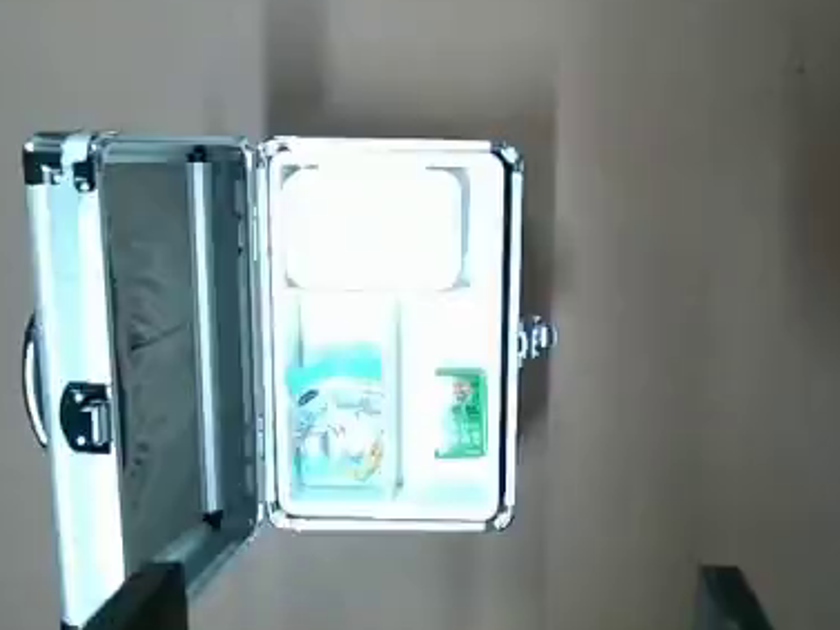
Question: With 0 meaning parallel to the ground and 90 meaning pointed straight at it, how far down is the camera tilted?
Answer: about 79°

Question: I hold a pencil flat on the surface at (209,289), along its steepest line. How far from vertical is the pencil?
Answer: about 42°

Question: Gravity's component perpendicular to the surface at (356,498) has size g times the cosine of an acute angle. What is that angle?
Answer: about 38°

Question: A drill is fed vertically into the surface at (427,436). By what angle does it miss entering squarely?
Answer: about 5°

